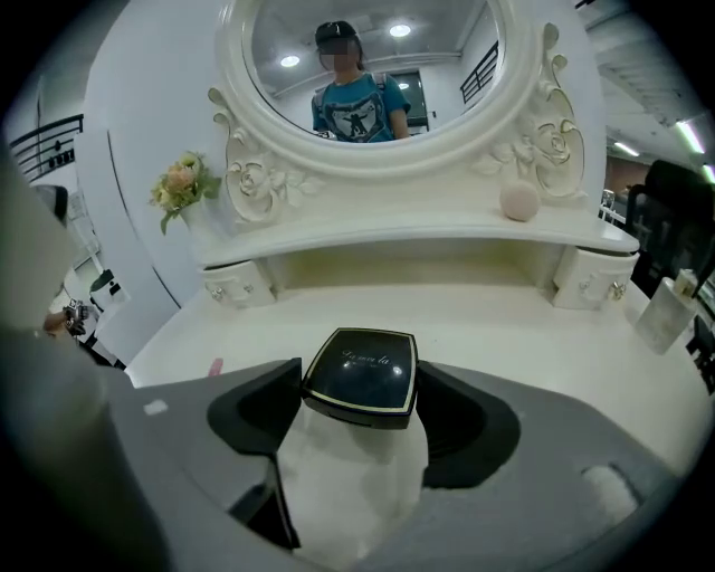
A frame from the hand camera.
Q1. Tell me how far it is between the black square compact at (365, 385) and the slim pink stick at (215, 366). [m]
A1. Approx. 0.199 m

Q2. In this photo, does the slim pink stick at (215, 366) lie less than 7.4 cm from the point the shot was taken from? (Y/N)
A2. N

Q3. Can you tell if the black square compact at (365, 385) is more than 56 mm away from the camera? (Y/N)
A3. Y

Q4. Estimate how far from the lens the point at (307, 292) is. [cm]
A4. Approx. 26.0 cm

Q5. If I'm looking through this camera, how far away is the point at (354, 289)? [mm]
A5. Approx. 244 mm

